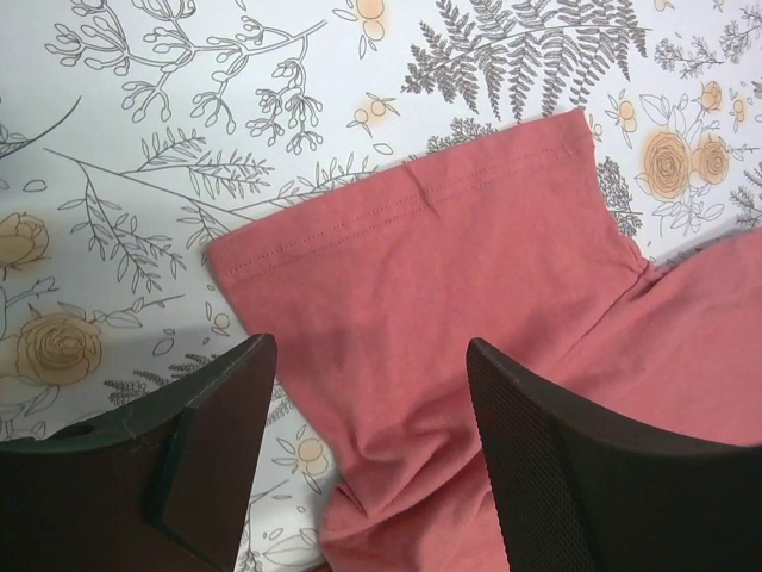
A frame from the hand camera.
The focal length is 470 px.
In this image, how far are the gripper's fingertips from the pink t-shirt at (488,238)?
Answer: 10.6cm
